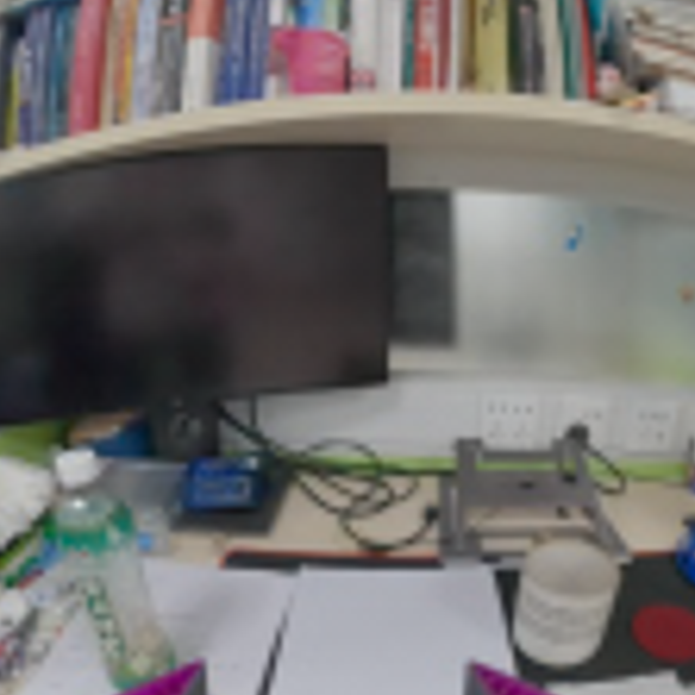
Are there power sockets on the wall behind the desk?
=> Yes, there are.
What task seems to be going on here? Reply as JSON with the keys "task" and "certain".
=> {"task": "a gripper working over a cluttered desk, perhaps to handle something on it", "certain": false}
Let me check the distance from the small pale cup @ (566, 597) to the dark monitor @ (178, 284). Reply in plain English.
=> Straight line: 0.540 m.
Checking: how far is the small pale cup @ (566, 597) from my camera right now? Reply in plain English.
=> Close to 0.370 m.
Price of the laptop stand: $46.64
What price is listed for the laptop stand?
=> The laptop stand is listed at $46.64.
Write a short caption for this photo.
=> A cluttered desk with a monitor, papers, a bottle and a pale cup sits below a shelf full of books.
